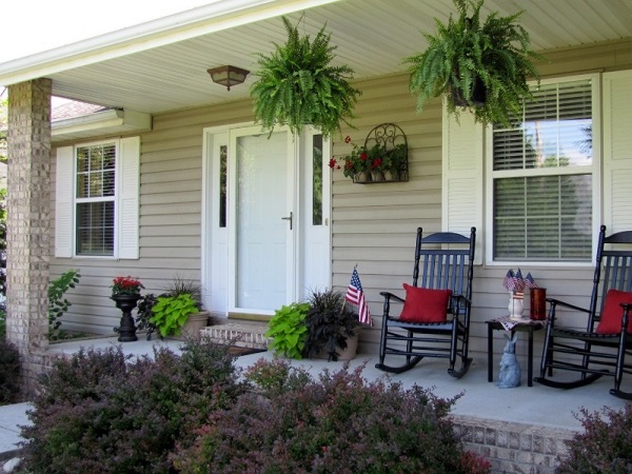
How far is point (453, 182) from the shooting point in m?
5.39

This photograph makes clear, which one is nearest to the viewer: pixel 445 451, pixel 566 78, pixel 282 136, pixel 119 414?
pixel 445 451

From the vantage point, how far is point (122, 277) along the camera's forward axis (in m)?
7.36

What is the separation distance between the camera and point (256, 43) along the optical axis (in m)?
5.09

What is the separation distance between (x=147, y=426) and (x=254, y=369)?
62cm

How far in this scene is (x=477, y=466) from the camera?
3076 mm

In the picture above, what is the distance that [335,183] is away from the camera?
6078 mm

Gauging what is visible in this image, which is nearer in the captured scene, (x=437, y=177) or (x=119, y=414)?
(x=119, y=414)

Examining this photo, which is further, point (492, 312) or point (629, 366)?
point (492, 312)

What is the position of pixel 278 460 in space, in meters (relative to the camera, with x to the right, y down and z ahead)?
(-0.16, 0.98, 3.15)

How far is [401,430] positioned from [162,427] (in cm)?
144

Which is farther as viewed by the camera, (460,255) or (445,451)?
(460,255)

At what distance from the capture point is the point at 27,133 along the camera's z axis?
605 centimetres

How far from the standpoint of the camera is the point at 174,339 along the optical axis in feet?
22.3

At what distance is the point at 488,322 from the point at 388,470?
197cm

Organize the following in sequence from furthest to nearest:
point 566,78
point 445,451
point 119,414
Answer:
point 566,78 → point 119,414 → point 445,451

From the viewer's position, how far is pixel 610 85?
15.7ft

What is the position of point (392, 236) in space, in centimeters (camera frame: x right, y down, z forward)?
(61, 0, 575)

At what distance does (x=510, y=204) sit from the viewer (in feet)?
17.0

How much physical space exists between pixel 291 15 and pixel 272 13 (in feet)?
0.89

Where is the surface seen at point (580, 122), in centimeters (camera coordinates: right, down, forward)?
(181, -78, 493)

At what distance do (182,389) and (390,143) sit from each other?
107 inches

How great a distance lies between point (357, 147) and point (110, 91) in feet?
7.77
